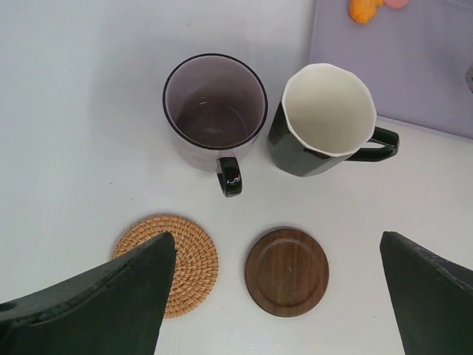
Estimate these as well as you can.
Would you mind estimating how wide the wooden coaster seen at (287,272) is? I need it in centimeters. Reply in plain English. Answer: The width across the wooden coaster seen at (287,272) works out to 9.0 centimeters.
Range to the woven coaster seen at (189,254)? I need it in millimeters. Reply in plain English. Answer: The woven coaster seen at (189,254) lies at roughly 347 millimeters from the camera.
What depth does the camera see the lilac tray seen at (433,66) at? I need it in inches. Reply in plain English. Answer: The camera sees the lilac tray seen at (433,66) at a depth of 18.3 inches.
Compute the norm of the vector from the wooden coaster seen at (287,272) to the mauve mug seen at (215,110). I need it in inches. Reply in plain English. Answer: The distance from the wooden coaster seen at (287,272) to the mauve mug seen at (215,110) is 7.4 inches.
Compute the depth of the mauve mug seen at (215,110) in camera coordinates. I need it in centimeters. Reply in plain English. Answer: The range from the camera to the mauve mug seen at (215,110) is 37.8 centimeters.
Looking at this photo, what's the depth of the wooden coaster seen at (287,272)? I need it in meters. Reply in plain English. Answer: The camera is separated from the wooden coaster seen at (287,272) by 0.365 meters.
